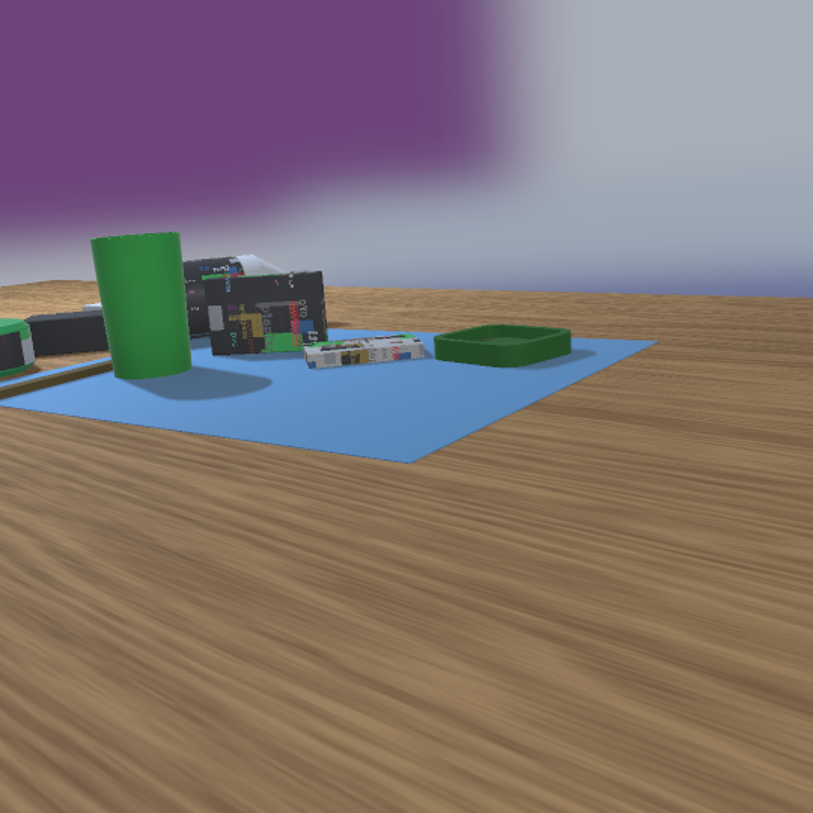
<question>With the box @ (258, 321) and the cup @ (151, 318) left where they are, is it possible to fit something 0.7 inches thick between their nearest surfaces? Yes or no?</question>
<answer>Yes</answer>
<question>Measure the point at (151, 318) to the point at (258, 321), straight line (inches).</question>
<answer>3.6 inches</answer>
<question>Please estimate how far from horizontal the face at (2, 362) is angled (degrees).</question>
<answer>90°</answer>
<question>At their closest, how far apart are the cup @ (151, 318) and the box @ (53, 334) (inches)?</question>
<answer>4.1 inches</answer>
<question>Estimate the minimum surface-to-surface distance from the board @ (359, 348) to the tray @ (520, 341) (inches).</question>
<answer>0.3 inches</answer>
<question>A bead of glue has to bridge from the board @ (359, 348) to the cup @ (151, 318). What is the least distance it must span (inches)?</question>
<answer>3.0 inches</answer>
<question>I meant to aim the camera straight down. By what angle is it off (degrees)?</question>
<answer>77°</answer>
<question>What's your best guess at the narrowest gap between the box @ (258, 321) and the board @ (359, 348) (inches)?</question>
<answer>0.8 inches</answer>
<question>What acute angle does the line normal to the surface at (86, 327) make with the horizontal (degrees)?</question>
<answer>0°</answer>
